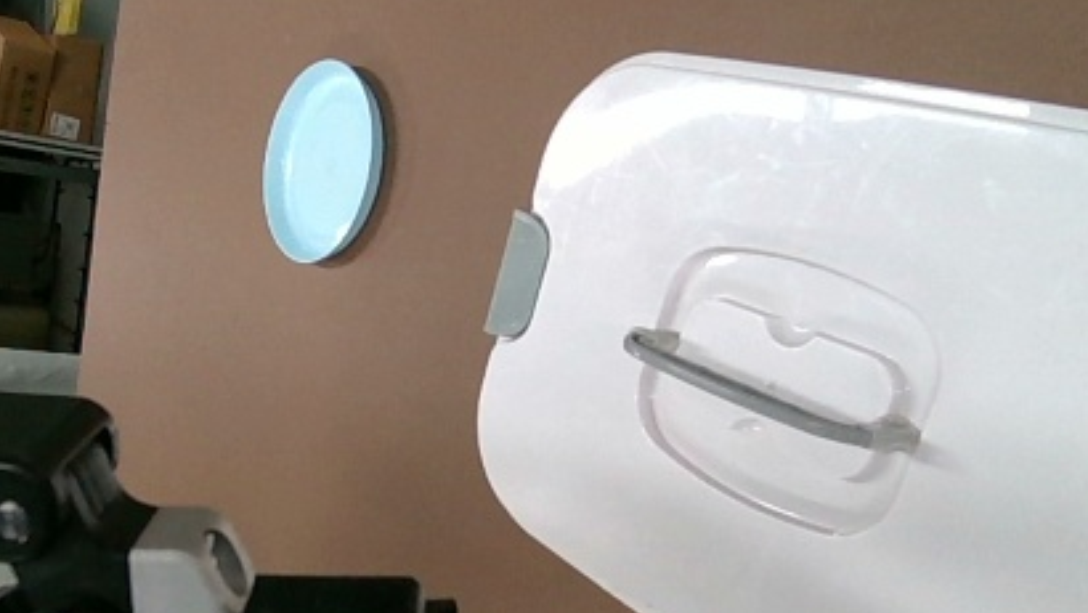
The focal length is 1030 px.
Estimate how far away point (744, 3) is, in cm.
61.2
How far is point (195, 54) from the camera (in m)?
1.220
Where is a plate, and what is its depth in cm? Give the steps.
Position in the image: (325, 155)
Endpoints: (323, 62), (323, 258)
Size in the image = 258 - 62 = 196 px
Real size: about 18.5 cm
Distance = focal length * real size / size in the image = 1030 * 18.5 / 196 = 97.2 cm
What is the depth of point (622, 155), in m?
0.475
